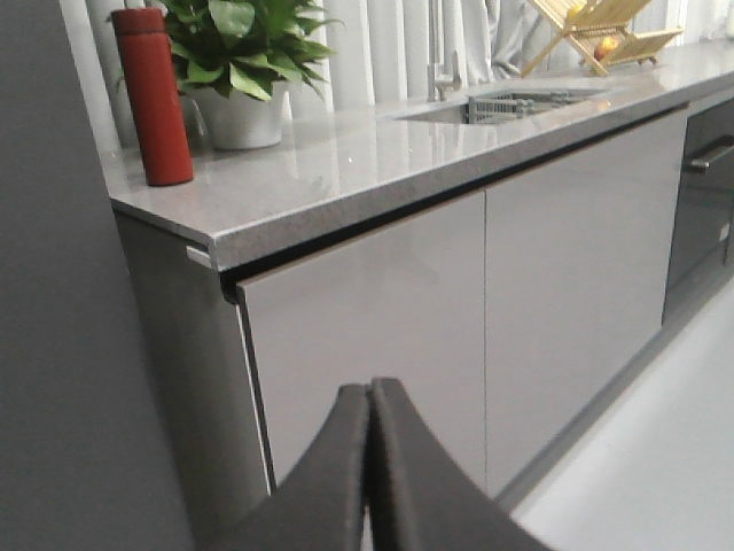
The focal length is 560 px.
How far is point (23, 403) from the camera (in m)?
0.60
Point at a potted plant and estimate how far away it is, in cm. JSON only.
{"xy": [237, 51], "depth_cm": 91.4}
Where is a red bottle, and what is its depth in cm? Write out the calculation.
Location: (143, 45)
Endpoints: (130, 100), (177, 90)
Span in the image = sqrt((177 - 130)^2 + (100 - 90)^2) = 48 px
Physical span: about 6.3 cm
Depth = focal length * physical span / span in the image = 560 * 6.3 / 48 = 73.5 cm
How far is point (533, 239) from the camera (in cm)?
110.0
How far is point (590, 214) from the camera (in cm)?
125.9
